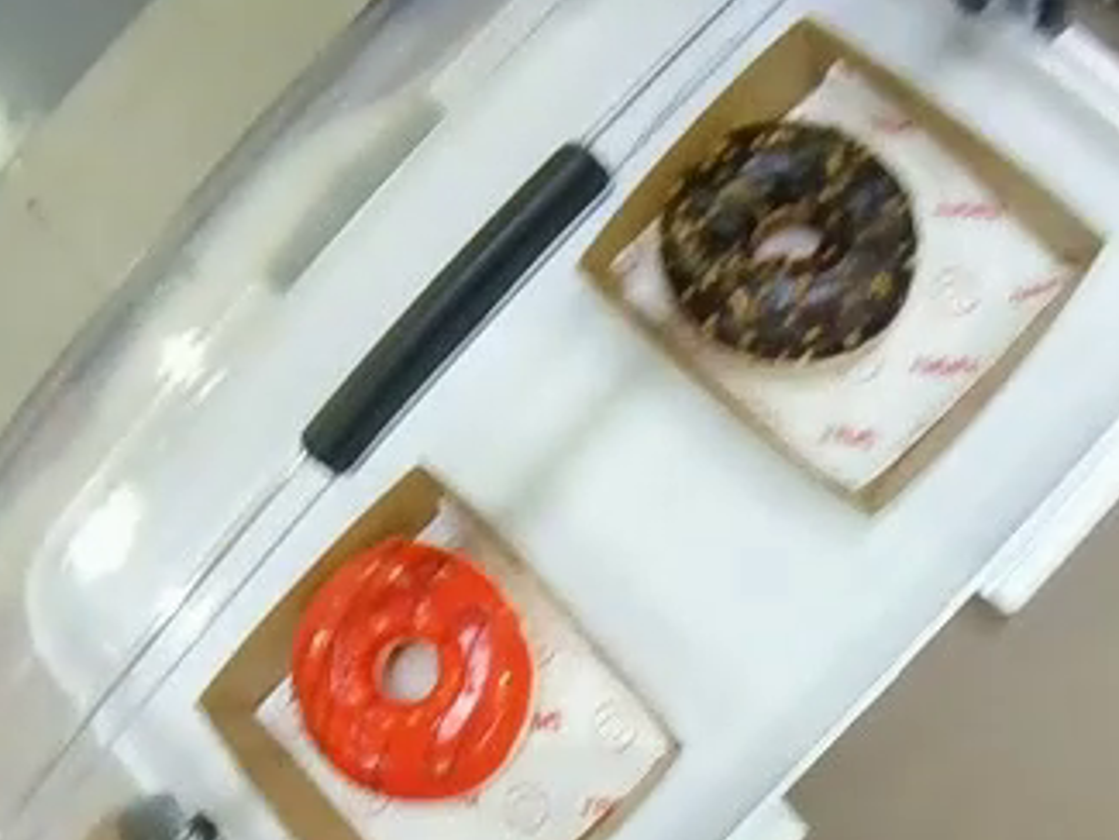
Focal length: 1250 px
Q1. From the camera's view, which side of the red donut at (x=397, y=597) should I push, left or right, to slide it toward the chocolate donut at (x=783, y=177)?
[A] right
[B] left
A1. B

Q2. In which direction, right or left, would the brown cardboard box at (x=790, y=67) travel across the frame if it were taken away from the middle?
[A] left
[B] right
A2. B

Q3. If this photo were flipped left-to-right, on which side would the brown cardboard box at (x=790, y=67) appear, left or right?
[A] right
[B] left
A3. B

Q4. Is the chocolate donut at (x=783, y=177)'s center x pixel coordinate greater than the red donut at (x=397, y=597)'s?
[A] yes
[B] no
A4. A

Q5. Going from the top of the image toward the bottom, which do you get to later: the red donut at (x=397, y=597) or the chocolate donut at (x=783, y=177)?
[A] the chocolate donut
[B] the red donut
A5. B

